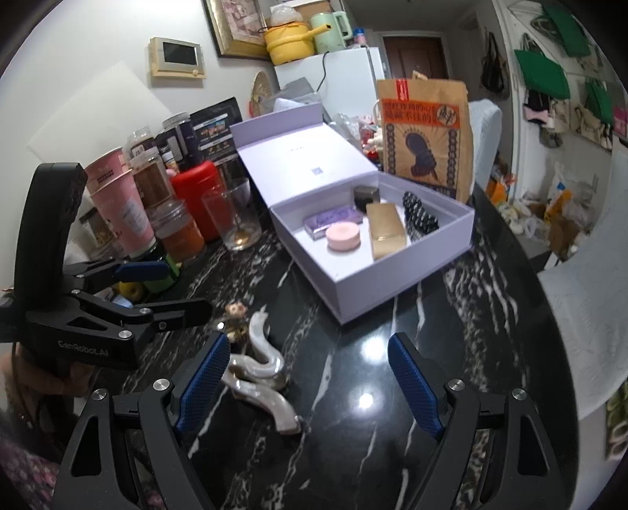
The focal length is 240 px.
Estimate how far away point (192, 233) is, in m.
0.40
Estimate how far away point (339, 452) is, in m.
0.15
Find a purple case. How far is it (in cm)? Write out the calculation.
Position in the image: (317, 224)
Opposite edges: (306, 230), (359, 211)
Apparent size = sqrt((359 - 306)^2 + (230 - 211)^2) = 56 px
True size ≈ 9.6 cm
Distance = focal length * true size / apparent size = 240 * 9.6 / 56 = 41.1 cm
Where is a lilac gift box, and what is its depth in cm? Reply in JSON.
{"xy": [304, 170], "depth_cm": 42.4}
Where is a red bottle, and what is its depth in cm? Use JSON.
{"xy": [199, 179], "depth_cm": 39.7}
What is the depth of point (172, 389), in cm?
7.2
